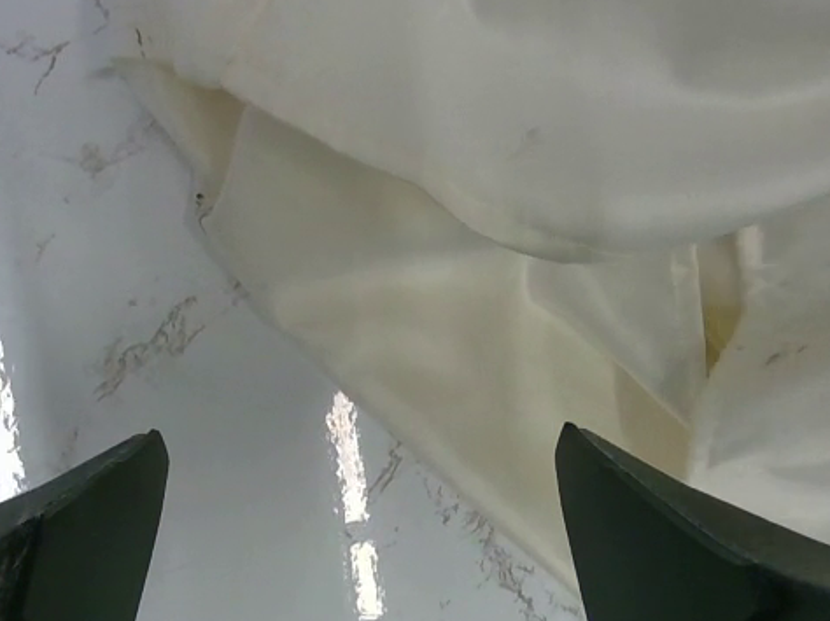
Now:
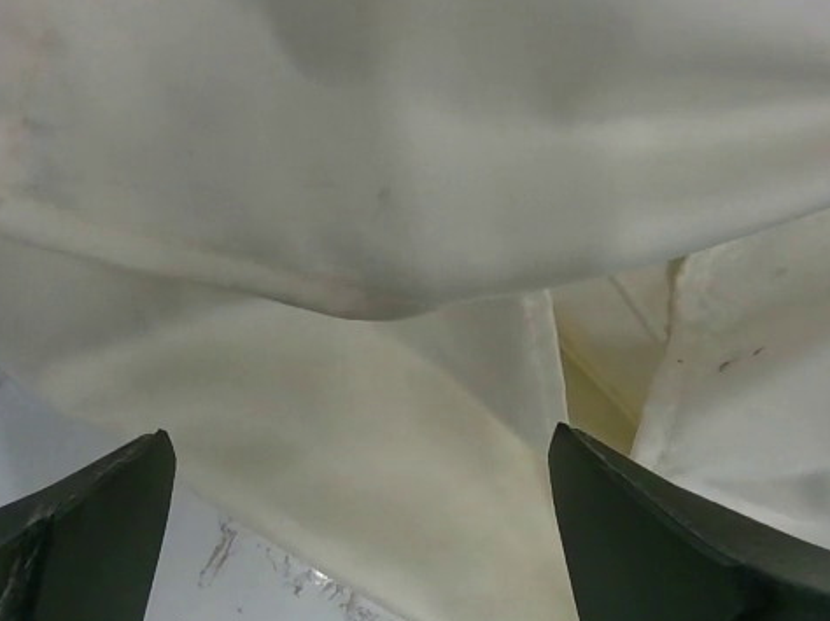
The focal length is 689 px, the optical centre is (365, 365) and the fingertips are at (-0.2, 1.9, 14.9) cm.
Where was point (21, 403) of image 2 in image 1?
[250, 318]
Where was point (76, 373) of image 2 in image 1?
[296, 298]
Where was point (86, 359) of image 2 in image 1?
[306, 287]
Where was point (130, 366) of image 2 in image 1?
[342, 295]
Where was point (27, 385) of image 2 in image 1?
[258, 301]
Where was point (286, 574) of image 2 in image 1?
[438, 503]
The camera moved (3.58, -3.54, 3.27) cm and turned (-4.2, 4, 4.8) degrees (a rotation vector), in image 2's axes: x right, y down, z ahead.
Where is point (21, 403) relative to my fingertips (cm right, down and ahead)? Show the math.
Match in image 1: (250, 318)
Lens distortion: small
Without the rotation = (250, 318) rotated by (4.2, -4, -4.8) degrees = (193, 278)
Parallax in x = 193 - 21 = 172 px
Pixels from centre = 193 - 365 = -172 px
Depth = (focal length · move right - pixels from centre · move ahead) / parallax = (689 · 3.58 - (-172) · 3.27) / 172 = (2466.62 - (-562.44)) / 172 = 3029.06 / 172 = 17.6 cm
Right of the camera = (x - centre x) · depth / focal length = (21 - 365) · 17.6 / 689 = -8.8 cm
Down from the camera = (y - centre y) · depth / focal length = (403 - 365) · 17.6 / 689 = 1.0 cm
From the fingertips = (right, down, depth) - fingertips = (-8.8, 1.0, 17.6) - (-0.2, 1.9, 14.9) = (-8.6, -0.9, 2.7) cm
Would closing now pinch that exact spot? no
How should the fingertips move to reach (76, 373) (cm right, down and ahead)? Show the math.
Match in image 1: (296, 298)
Lens distortion: small
Without the rotation = (296, 298) rotated by (4.2, -4, -4.8) degrees = (238, 254)
Parallax in x = 238 - 76 = 162 px
Pixels from centre = 238 - 365 = -127 px
Depth = (focal length · move right - pixels from centre · move ahead) / parallax = (689 · 3.58 - (-127) · 3.27) / 162 = (2466.62 - (-415.29)) / 162 = 2881.91 / 162 = 17.8 cm
Right of the camera = (x - centre x) · depth / focal length = (76 - 365) · 17.8 / 689 = -7.5 cm
Down from the camera = (y - centre y) · depth / focal length = (373 - 365) · 17.8 / 689 = 0.2 cm
From the fingertips = (right, down, depth) - fingertips = (-7.5, 0.2, 17.8) - (-0.2, 1.9, 14.9) = (-7.3, -1.7, 2.9) cm
Would closing now pinch that exact spot? no
